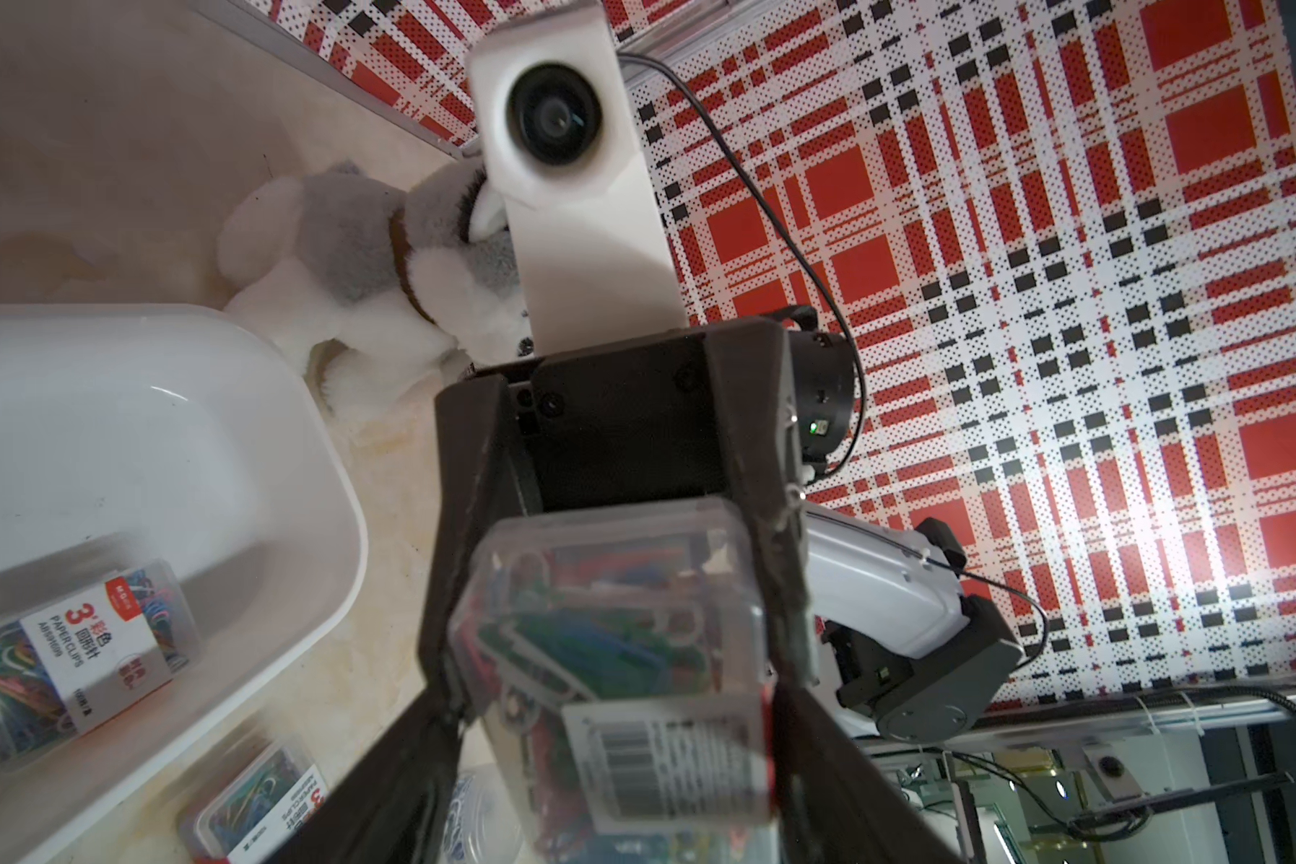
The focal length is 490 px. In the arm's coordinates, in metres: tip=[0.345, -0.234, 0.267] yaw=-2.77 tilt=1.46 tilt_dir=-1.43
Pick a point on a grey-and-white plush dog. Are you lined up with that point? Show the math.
Grey-and-white plush dog: pixel (360, 262)
Going straight down, the gripper lands at: (59, 825)
Error right in the image ≈ -0.047 m, after correcting for the viewing angle (in raw pixels, the point is right of the landing spot)
Error up in the image ≈ 0.248 m
Image right, in the arm's axes = (cos(yaw), sin(yaw)) = (cos(-2.77), sin(-2.77)) = (-0.932, -0.363)
Image up, in the arm's axes = (-sin(yaw), cos(yaw)) = (0.363, -0.932)
Move = error right × image right + error up × image up = -0.047 × (-0.932, -0.363) + 0.248 × (0.363, -0.932) = (0.134, -0.214) m
Target = tip + move = (0.345, -0.234) + (0.134, -0.214) = (0.479, -0.448) m
Length of the move = √(0.134² + (-0.214)²) = 0.252 m
Lined up (within 0.02 m)? 0.252 ≥ 0.02, so no
